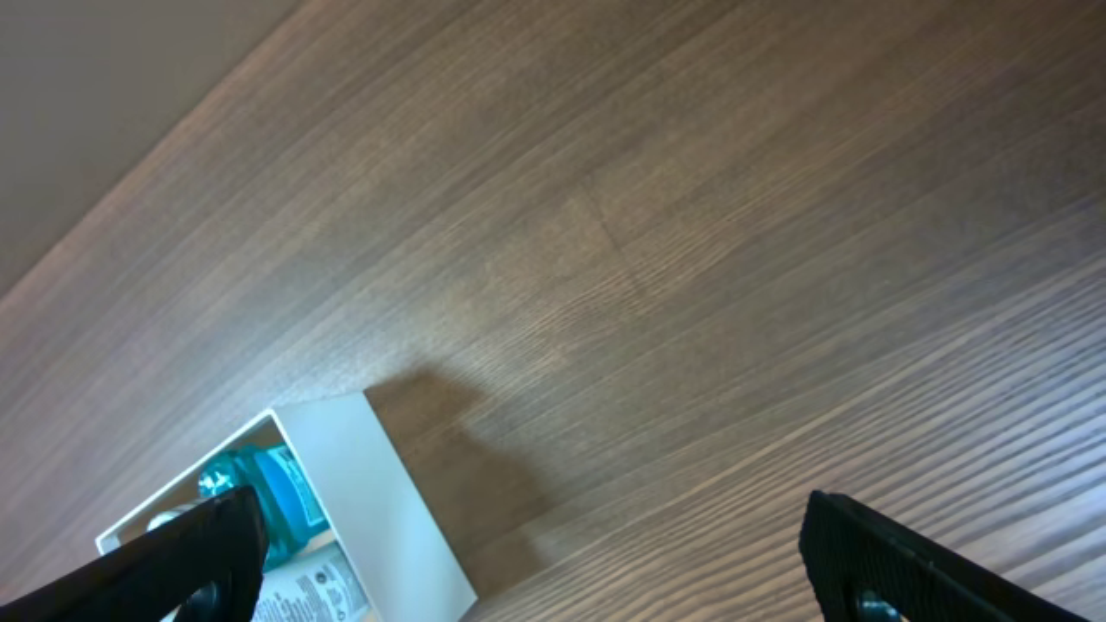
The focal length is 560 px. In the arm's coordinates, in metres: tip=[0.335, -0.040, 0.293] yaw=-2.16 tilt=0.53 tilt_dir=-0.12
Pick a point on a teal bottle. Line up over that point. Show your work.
Teal bottle: pixel (254, 467)
Where the gripper would land: (661, 376)
Error right in the image ≈ -0.241 m
Error up in the image ≈ -0.057 m
Image right, in the arm's axes = (cos(yaw), sin(yaw)) = (cos(-2.16), sin(-2.16)) = (-0.556, -0.831)
Image up, in the arm's axes = (-sin(yaw), cos(yaw)) = (0.831, -0.556)
Move = error right · image right + error up · image up = -0.241 · (-0.556, -0.831) + (-0.057) · (0.831, -0.556) = (0.087, 0.232) m
Target = tip + move = (0.335, -0.040) + (0.087, 0.232) = (0.422, 0.192) m
Distance to move = √(0.087² + 0.232²) = 0.248 m
Lined up before the move (within 0.02 m)? 0.248 ≥ 0.02, so no
